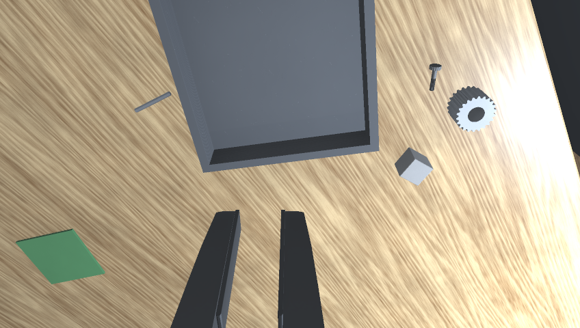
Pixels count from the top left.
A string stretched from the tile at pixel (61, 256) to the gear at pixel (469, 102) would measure 0.451 m.
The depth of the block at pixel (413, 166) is 0.357 m.
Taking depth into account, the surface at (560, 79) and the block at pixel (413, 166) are 1.042 m apart.
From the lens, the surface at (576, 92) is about 1.070 m away.
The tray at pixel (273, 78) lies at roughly 0.333 m from the camera.
